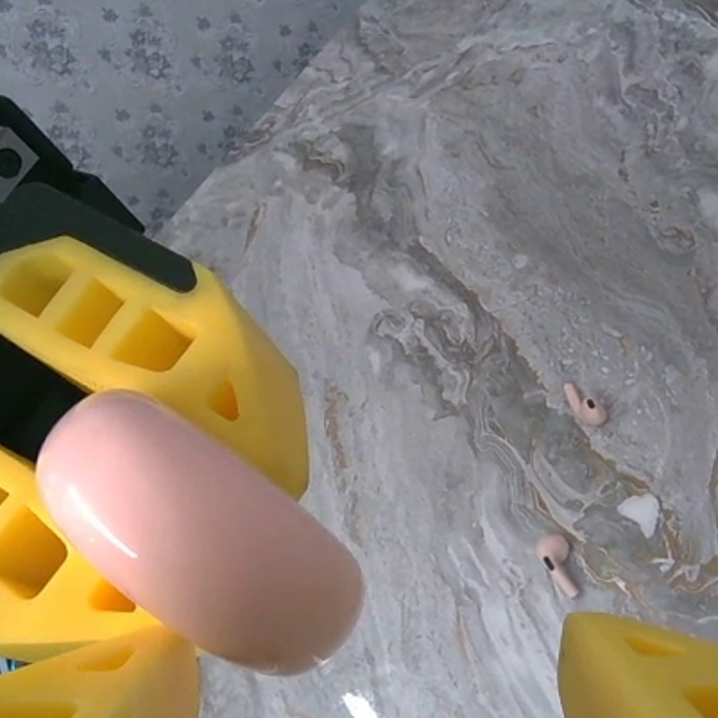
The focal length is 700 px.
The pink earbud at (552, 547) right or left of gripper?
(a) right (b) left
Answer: a
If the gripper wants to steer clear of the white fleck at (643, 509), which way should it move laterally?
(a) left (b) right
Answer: a
